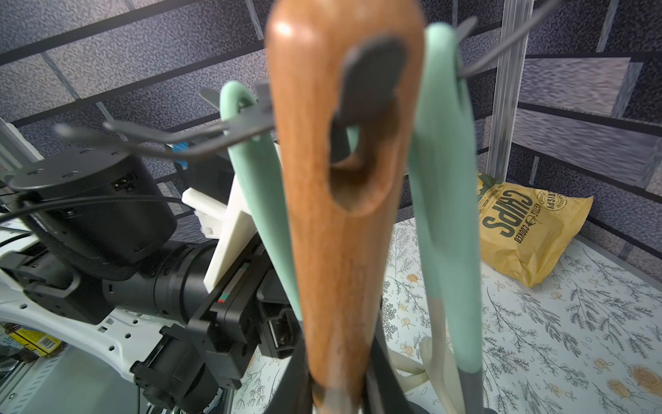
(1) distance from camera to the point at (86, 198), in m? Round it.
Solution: 0.13
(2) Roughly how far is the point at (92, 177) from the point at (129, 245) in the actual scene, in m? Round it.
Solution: 0.04
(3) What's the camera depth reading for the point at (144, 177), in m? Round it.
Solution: 0.15
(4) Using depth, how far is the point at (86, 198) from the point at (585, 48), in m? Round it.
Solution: 0.68
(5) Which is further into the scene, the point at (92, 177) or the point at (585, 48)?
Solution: point at (585, 48)
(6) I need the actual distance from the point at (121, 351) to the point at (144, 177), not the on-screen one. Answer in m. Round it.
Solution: 0.29
